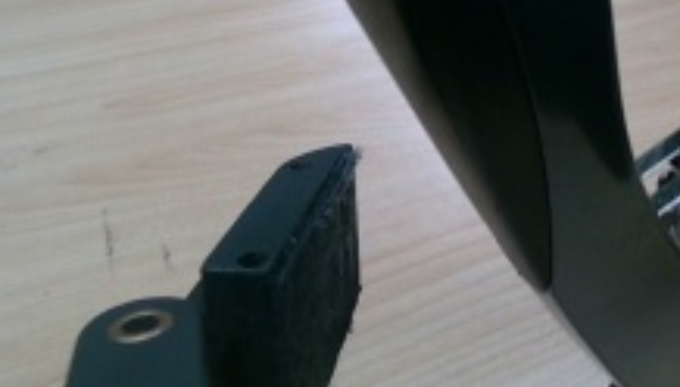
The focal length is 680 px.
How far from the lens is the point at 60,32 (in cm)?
43.0

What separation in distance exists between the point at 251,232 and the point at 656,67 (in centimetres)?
38.9

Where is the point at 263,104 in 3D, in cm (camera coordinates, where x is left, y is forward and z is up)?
(3.9, 37.5, 4.8)

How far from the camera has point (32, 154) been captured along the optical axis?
350 millimetres

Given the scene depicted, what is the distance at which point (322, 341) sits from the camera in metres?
0.09

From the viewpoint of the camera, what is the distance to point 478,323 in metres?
0.27

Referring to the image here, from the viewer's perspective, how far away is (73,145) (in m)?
0.35

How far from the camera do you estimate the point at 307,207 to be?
87mm

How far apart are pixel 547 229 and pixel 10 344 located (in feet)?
0.77

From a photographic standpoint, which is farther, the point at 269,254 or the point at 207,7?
the point at 207,7

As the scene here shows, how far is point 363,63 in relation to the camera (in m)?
0.40

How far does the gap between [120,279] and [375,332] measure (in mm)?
105

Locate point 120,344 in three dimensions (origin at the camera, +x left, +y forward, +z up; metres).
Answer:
(0.021, 0.071, -0.014)

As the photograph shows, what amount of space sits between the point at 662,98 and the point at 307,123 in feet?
0.68

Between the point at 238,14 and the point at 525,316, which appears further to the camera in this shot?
the point at 238,14

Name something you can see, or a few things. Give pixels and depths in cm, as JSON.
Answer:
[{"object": "upright lid", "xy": [494, 48], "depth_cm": 9.0}]

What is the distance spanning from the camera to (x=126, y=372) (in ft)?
0.22

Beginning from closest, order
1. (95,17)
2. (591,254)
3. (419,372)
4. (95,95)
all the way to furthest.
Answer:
1. (591,254)
2. (419,372)
3. (95,95)
4. (95,17)
